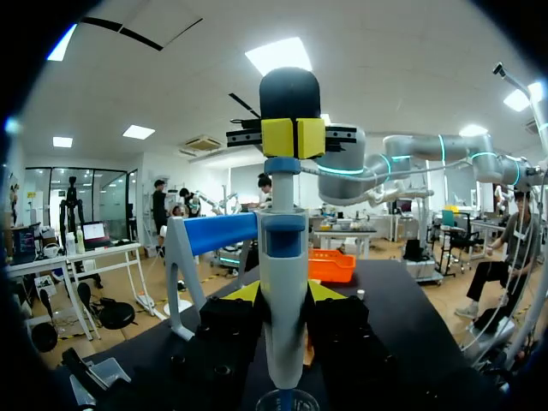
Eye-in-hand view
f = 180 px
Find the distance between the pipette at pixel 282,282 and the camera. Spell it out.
Nine centimetres
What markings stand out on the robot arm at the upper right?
It has glowing cyan bands around its joints.
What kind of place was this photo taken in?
It was taken in a bright indoor lab or workshop with ceiling lights, worktables and robot arms.
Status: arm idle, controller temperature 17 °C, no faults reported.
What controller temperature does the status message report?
The reported controller temperature is 17 °C.
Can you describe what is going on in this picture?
A fisheye camera looks past a long white and blue tool held upright in the center, with yellow pads near its top. Behind it are an orange bin and a robot arm. Several people and more equipment are spread around the bright room.
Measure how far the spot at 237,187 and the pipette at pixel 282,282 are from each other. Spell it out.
Six hundred twenty-six centimetres
